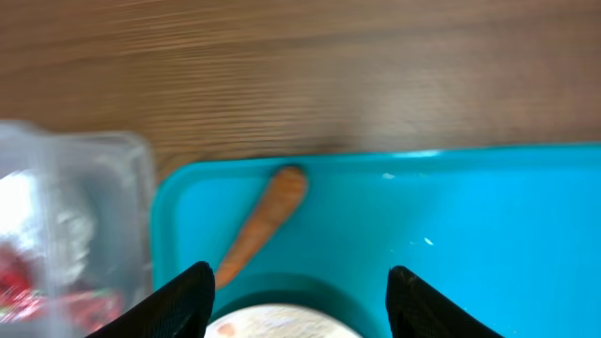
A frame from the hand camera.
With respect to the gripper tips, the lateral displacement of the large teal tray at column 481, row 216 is 0.132 m to the right.
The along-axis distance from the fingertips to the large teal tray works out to 0.113 m.
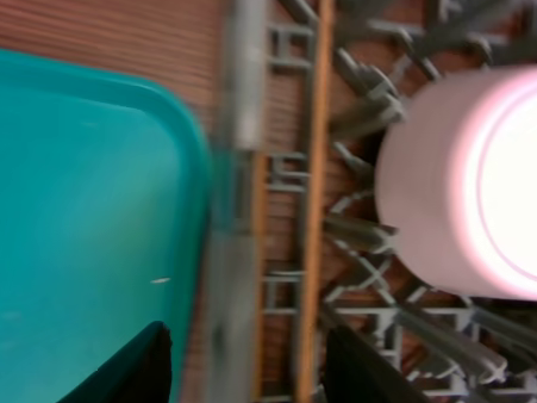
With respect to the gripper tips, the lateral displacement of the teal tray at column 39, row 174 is 0.115 m to the left.
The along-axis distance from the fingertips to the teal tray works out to 0.127 m.
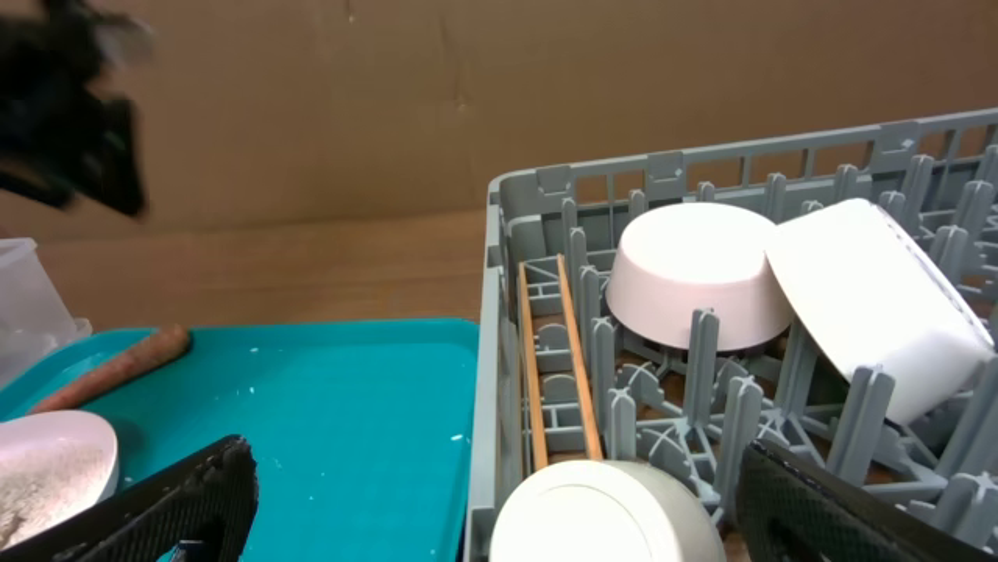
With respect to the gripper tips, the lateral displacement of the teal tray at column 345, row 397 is 0.110 m to the left.
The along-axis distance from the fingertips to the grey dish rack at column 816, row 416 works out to 0.150 m.
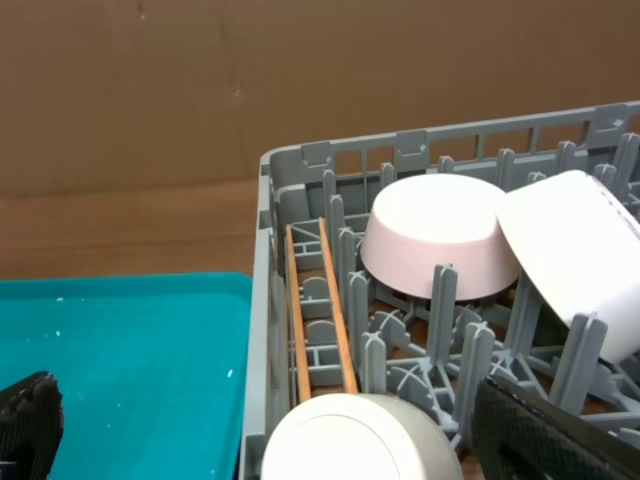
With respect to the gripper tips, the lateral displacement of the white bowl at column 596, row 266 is 0.167 m to the right.
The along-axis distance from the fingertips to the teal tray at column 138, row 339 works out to 0.227 m.
